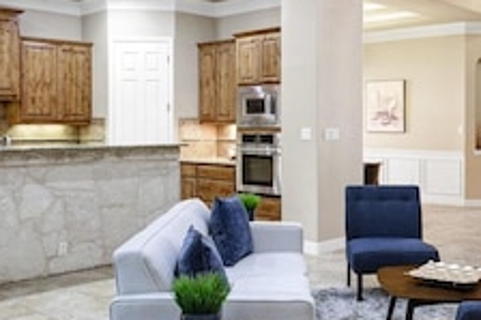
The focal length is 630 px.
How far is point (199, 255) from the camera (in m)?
2.775
